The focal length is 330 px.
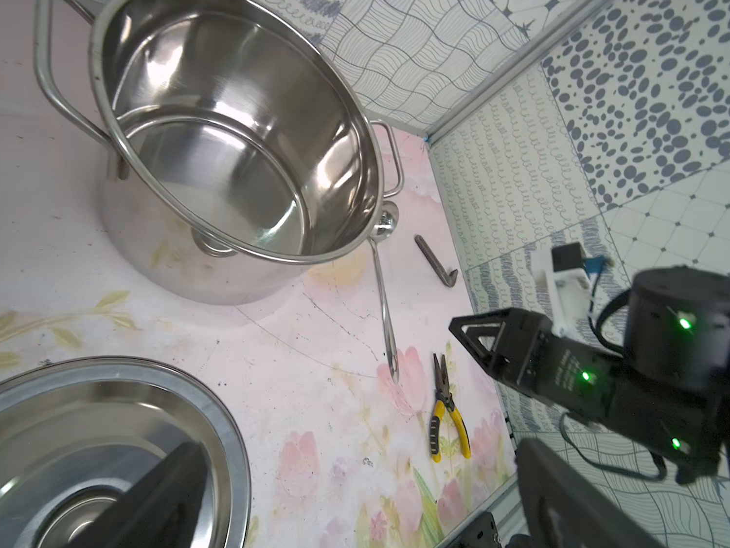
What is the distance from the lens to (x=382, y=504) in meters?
0.435

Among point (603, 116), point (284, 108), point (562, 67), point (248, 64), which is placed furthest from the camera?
point (562, 67)

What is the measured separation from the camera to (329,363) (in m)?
0.452

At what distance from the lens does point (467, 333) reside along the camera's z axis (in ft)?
1.185

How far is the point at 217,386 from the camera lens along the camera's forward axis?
0.355m

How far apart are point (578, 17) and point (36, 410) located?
0.933m

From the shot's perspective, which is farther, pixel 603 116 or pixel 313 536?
pixel 603 116

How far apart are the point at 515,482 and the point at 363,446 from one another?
36.4 cm

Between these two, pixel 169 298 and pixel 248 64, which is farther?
pixel 248 64

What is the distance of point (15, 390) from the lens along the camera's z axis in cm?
26.0

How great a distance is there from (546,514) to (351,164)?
38.4 cm

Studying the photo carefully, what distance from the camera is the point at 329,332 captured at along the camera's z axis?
466 mm

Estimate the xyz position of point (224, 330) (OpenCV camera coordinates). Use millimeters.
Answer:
(-163, 62, 378)

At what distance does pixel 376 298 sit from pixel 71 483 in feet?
1.312

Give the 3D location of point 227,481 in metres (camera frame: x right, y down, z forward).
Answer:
(-0.140, 0.198, 0.331)

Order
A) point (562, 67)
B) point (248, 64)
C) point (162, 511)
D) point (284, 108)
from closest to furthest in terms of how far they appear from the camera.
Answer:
point (162, 511)
point (248, 64)
point (284, 108)
point (562, 67)

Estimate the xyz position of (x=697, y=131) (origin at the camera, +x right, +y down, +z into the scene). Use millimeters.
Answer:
(509, -204, 508)

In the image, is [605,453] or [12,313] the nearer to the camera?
[12,313]

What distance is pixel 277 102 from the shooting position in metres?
0.427

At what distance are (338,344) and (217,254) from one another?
0.807ft

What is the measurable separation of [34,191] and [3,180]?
2.1cm

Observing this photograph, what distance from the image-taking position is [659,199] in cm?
54.2

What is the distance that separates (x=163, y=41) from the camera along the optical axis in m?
0.308
